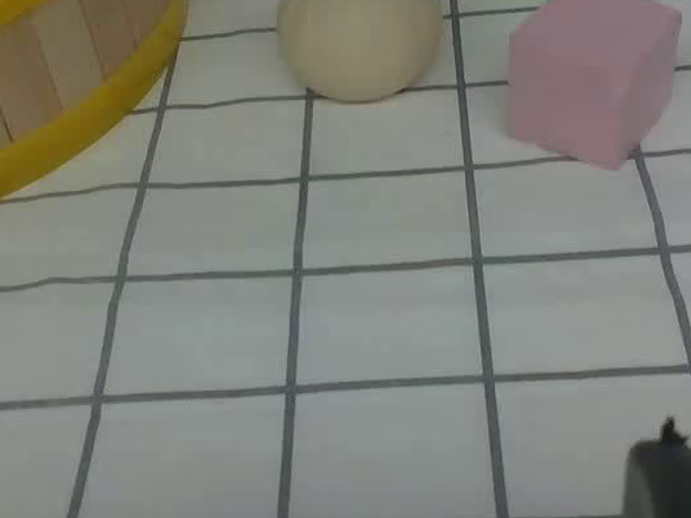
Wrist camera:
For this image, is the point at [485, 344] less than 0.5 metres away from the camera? yes
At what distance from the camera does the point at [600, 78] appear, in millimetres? Estimated at 309 millimetres.
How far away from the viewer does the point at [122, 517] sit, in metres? The depth is 0.266 metres.
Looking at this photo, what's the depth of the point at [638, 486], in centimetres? The point at [638, 486] sits about 10.2 centimetres away.
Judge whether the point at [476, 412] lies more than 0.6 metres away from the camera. no
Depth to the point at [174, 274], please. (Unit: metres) The point at [174, 274] sits about 0.313 metres away.
